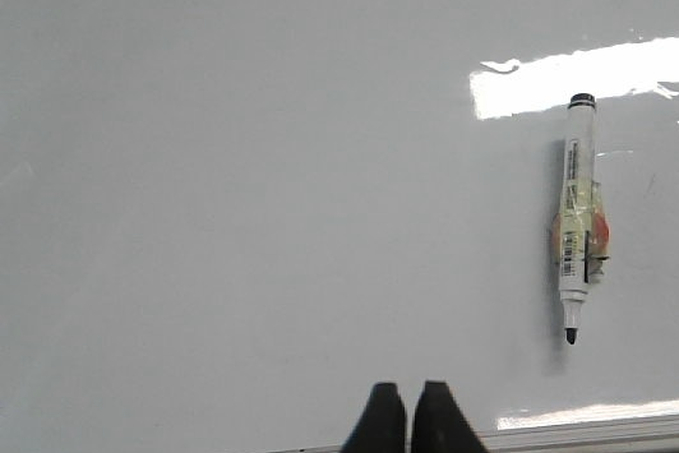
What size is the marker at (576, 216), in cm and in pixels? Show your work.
True size ~ 13.3 cm
Endpoints: (575, 336), (578, 93)
Size in pixels = sqrt((578 - 575)**2 + (336 - 93)**2) = 243 px
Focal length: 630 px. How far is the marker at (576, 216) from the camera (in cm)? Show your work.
Distance from the camera = focal length * true size / size in pixels = 630 * 13.3 / 243 = 34.5 cm
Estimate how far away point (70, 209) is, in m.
0.374
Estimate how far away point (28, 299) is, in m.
0.355
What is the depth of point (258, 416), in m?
0.325
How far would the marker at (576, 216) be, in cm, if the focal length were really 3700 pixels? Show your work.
Distance from the camera = focal length * true size / size in pixels = 3700 * 13.3 / 243 = 202.5 cm
